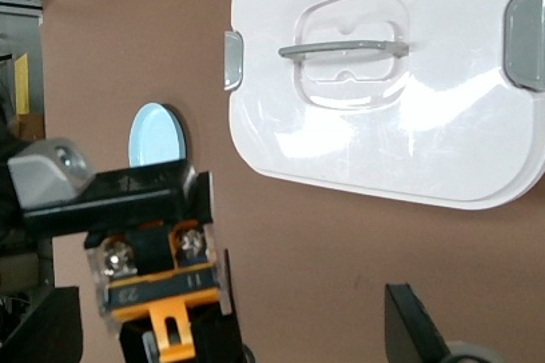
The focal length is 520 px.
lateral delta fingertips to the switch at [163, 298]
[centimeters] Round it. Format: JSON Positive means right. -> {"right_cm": -1}
